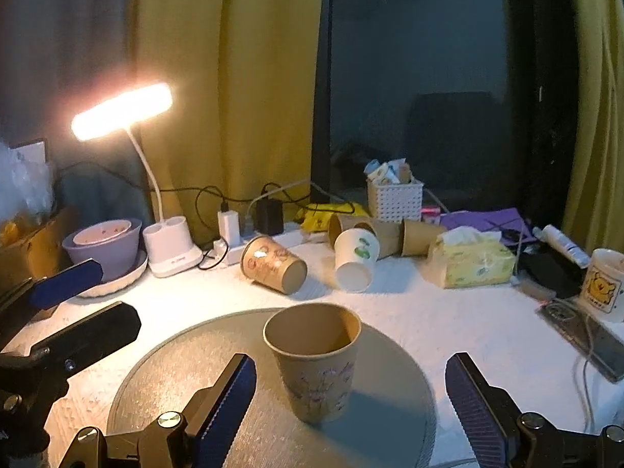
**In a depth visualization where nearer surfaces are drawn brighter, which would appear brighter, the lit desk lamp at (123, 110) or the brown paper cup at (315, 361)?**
The brown paper cup.

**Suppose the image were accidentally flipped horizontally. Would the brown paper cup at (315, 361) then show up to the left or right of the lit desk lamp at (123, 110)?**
Left.

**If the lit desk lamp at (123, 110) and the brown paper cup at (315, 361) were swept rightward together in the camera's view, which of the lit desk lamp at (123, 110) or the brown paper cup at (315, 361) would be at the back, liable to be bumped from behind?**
The lit desk lamp.

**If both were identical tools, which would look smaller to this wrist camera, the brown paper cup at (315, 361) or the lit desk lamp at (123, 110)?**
The lit desk lamp.

